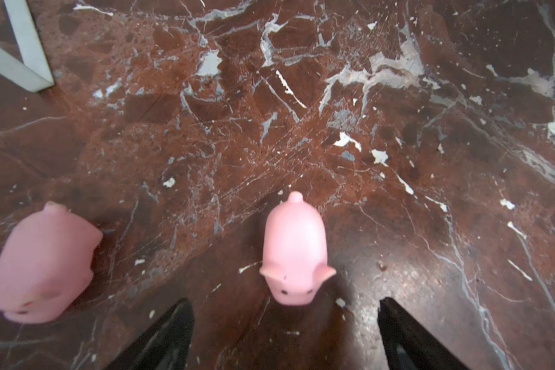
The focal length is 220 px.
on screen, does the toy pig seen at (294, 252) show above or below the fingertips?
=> Above.
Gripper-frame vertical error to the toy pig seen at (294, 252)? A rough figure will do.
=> Up 2 centimetres.
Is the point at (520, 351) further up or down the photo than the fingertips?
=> Down.
